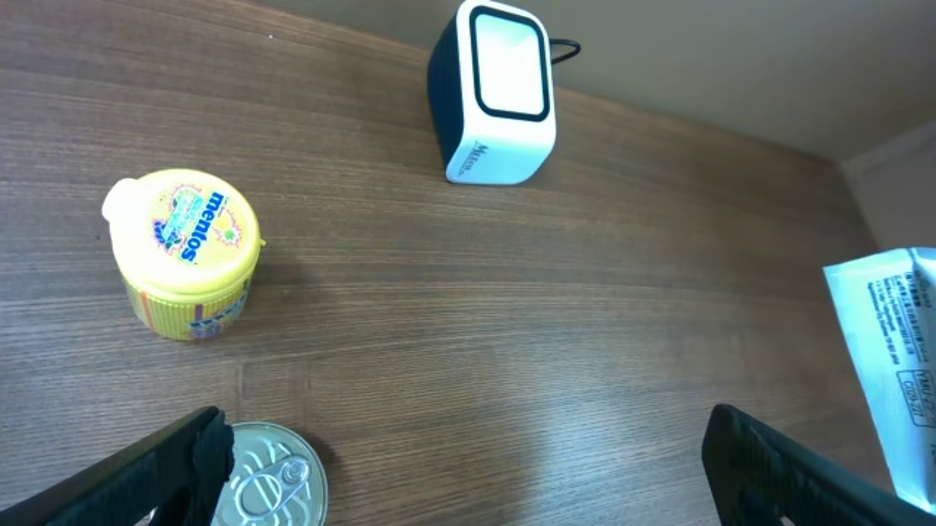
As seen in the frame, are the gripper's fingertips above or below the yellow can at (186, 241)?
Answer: below
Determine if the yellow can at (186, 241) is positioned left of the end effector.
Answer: yes
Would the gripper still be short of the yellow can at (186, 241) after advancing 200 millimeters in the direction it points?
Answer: no
